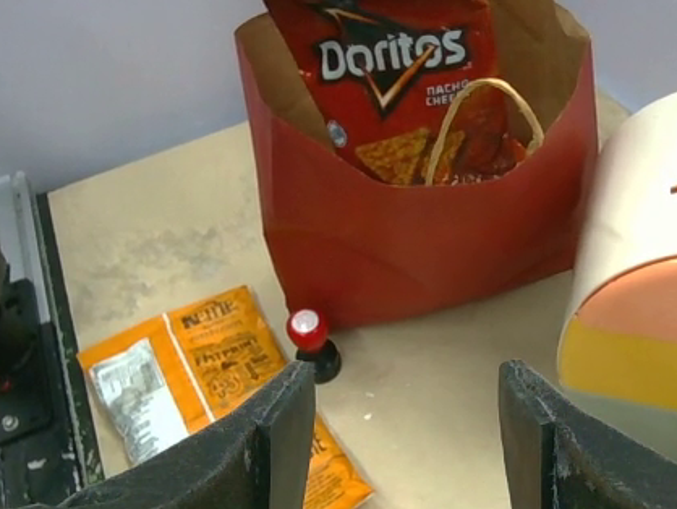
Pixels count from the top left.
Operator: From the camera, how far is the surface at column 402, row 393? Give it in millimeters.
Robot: 576
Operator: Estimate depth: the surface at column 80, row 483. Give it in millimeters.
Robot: 569
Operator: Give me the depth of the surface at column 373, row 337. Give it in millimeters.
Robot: 623
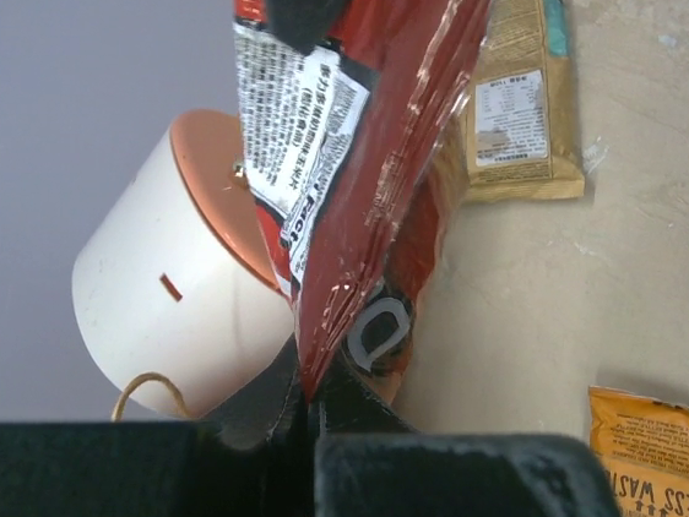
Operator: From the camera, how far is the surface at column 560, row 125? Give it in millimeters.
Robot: 410
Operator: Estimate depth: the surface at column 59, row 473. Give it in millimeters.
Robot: 31
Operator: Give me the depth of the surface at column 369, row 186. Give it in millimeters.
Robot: 106
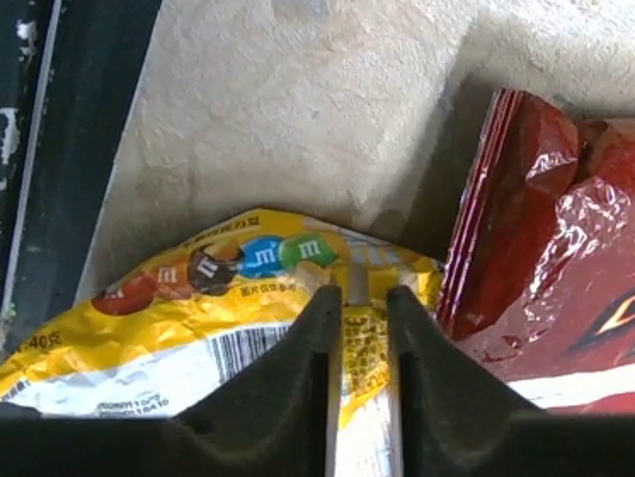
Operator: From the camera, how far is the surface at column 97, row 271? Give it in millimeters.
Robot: 188
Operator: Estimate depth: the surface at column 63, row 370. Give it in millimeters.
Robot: 154
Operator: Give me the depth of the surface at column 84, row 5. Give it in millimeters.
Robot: 128
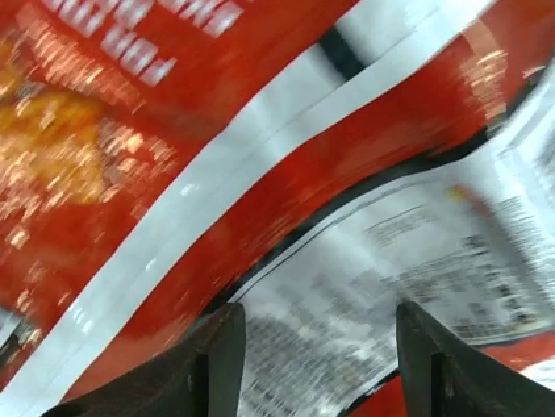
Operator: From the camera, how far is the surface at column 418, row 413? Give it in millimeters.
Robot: 109
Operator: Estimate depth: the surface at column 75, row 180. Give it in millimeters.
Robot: 126
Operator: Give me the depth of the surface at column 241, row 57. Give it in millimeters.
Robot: 110
